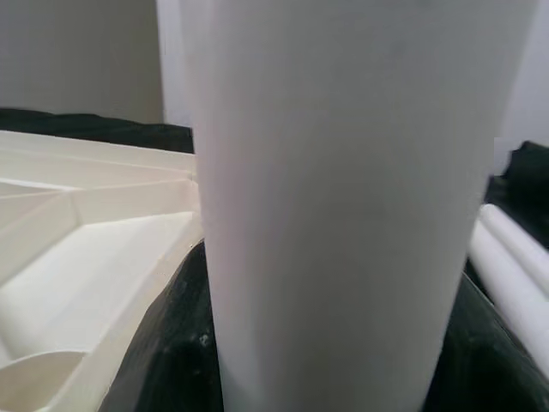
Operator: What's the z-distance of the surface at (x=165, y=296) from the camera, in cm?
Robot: about 6.5 centimeters
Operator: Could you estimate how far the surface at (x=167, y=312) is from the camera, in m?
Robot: about 0.061 meters
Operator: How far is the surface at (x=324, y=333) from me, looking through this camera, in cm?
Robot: about 5.3 centimeters
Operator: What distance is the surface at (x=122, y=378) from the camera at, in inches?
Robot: about 2.2 inches
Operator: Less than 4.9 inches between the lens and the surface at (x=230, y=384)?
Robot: yes
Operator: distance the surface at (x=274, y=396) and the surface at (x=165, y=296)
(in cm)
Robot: about 2.6 centimeters
